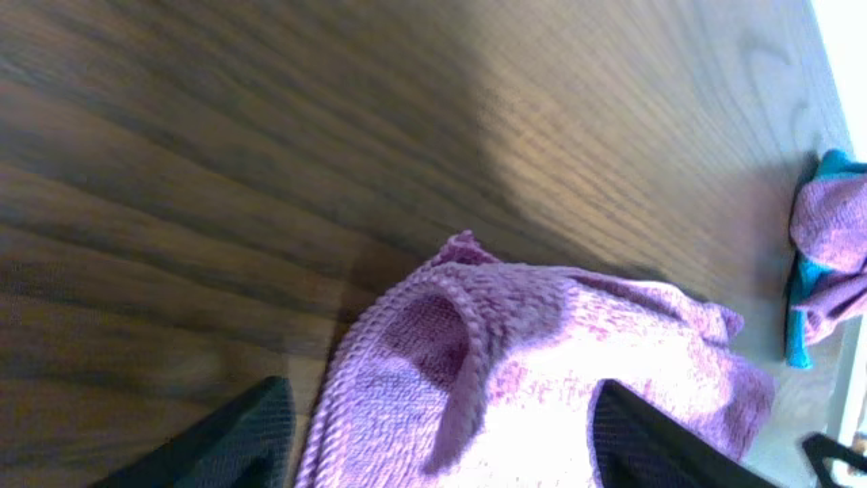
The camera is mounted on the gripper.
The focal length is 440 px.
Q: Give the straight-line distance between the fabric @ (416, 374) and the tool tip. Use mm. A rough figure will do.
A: ~24 millimeters.
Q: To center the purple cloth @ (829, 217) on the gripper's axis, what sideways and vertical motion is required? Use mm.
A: 330 millimeters to the right, 68 millimeters down.
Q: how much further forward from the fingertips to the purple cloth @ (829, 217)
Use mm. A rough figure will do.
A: ~268 millimeters.
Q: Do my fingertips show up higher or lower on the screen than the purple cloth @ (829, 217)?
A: Lower.
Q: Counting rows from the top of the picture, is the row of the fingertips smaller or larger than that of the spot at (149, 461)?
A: Smaller.
